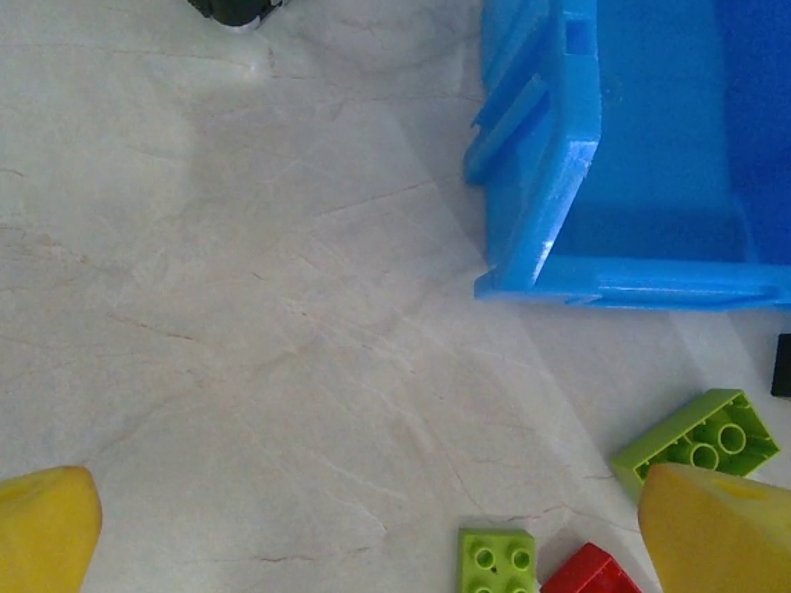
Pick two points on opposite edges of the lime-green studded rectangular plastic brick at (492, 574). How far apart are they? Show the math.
Physical span ~ 3.2 cm
Edges: (459, 574), (533, 574)
Span in the image = 533 - 459 = 74 px
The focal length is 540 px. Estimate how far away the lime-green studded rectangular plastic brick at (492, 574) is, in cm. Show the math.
Distance from the camera = focal length * physical span / span in the image = 540 * 3.2 / 74 = 23.4 cm
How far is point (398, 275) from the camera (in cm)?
25.4
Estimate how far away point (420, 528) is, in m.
0.239
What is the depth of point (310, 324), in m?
0.247
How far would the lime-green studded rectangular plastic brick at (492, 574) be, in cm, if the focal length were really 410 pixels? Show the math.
Distance from the camera = focal length * physical span / span in the image = 410 * 3.2 / 74 = 17.7 cm
